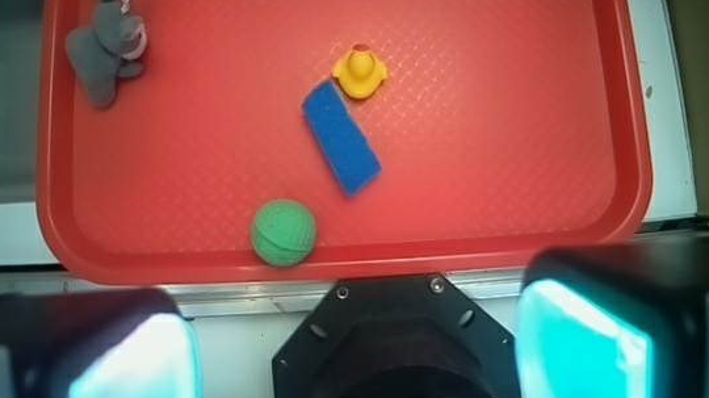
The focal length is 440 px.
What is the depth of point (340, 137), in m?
0.276
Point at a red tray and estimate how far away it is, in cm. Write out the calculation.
Position in the image: (626, 82)
Endpoints: (41, 81), (633, 45)
Span in pixels = sqrt((633 - 41)^2 + (81 - 45)^2) = 593 px
Physical span: about 41.2 cm
Depth = focal length * physical span / span in pixels = 440 * 41.2 / 593 = 30.6 cm
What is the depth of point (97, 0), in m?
0.274
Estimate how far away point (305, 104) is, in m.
0.279
